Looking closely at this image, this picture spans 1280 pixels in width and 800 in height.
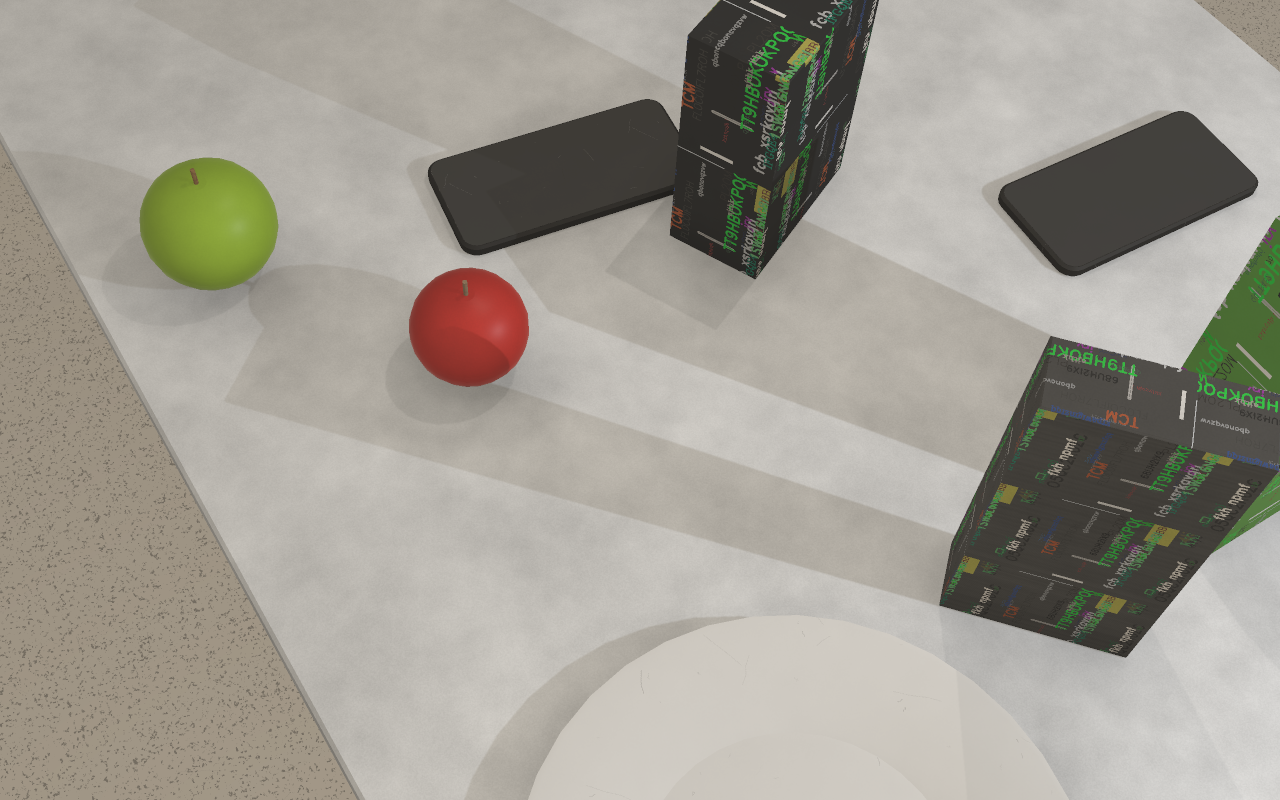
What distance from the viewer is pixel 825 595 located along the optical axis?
0.716 m

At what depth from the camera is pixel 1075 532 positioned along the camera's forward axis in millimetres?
626

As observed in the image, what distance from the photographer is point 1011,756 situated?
2.161 ft

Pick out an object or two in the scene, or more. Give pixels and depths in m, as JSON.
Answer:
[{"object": "phone", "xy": [1126, 192], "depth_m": 0.859}]

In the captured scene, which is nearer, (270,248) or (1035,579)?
(1035,579)

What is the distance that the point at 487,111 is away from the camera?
2.905 ft

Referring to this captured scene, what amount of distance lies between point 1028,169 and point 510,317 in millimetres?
347

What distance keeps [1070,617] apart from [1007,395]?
14.5 cm

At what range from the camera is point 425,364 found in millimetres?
749

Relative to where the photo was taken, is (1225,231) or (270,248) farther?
(1225,231)

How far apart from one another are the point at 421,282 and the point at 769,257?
0.198 meters

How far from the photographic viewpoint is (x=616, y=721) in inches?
26.03

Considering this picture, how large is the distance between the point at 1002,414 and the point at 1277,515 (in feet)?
0.488

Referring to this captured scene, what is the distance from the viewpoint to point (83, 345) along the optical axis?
61.28 inches

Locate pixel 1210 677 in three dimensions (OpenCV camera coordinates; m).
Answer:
(0.277, 0.135, 0.700)

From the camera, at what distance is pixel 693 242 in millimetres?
829

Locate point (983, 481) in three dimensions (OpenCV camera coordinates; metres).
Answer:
(0.160, 0.038, 0.671)

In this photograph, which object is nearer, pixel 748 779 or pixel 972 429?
pixel 748 779
